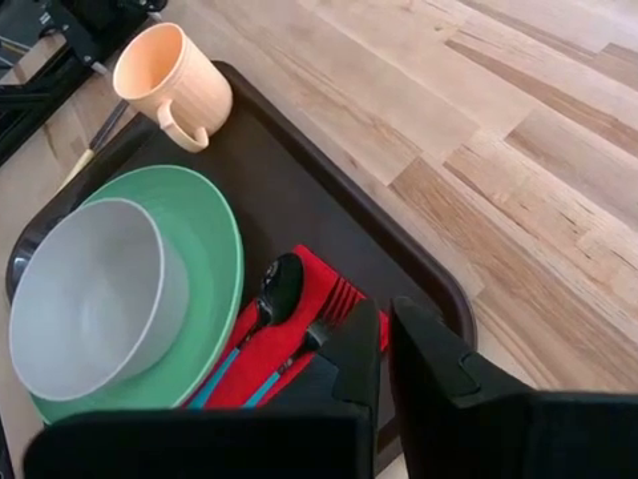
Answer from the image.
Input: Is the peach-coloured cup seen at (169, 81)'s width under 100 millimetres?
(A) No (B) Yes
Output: (B)
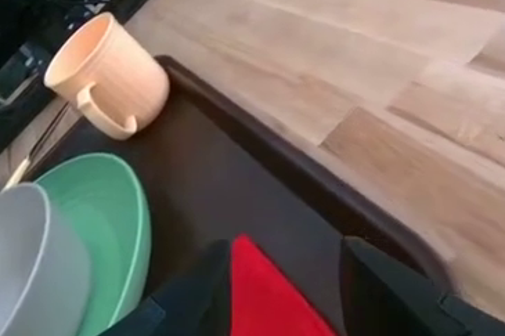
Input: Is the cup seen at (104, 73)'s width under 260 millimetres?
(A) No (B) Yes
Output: (B)
